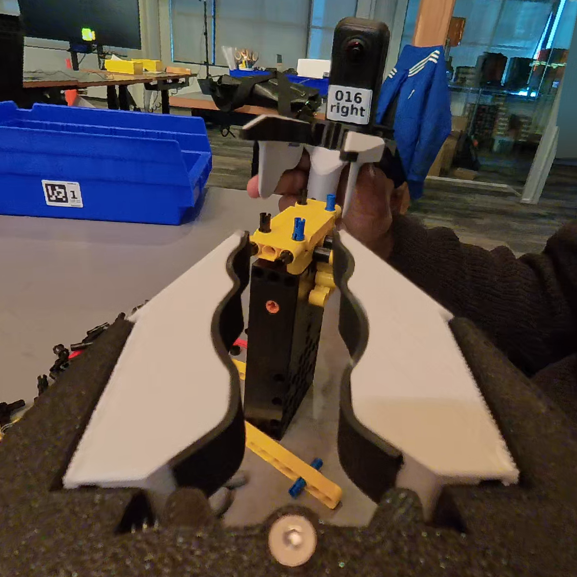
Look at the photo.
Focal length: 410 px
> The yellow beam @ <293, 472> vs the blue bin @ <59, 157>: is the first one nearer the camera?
yes
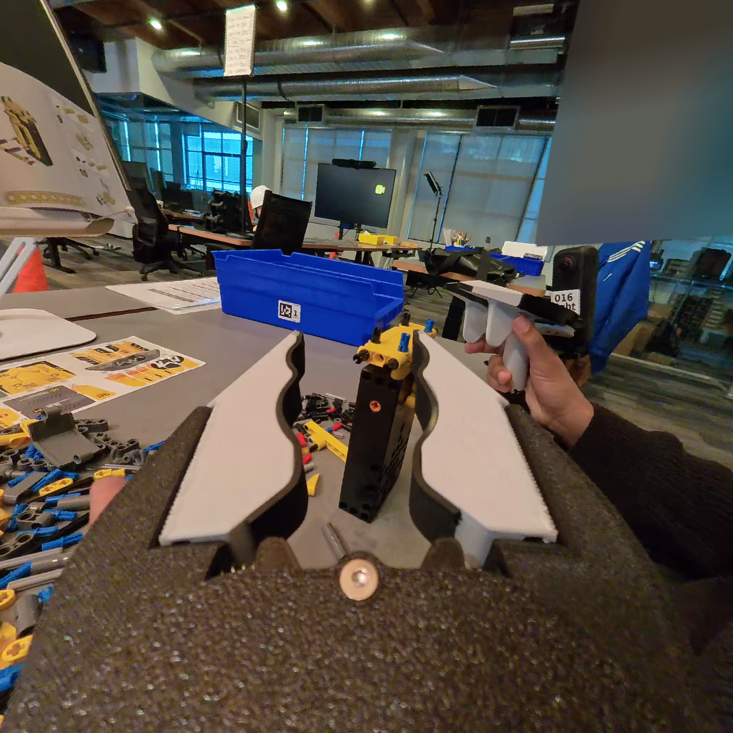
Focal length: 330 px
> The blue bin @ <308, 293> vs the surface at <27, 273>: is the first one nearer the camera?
yes
